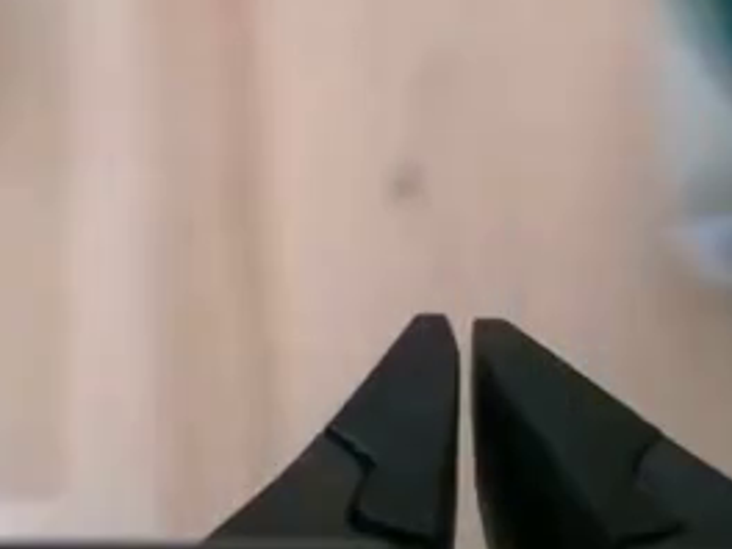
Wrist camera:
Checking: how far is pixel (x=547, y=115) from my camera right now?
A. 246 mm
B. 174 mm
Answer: B.
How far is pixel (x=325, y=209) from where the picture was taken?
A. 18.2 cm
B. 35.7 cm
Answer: A.
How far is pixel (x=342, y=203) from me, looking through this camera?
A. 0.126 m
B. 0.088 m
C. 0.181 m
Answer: C.
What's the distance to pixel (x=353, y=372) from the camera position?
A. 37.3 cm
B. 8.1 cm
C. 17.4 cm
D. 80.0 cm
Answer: C.
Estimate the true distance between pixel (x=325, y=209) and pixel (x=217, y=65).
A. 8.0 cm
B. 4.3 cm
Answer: B.
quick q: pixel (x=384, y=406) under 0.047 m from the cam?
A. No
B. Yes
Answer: A.
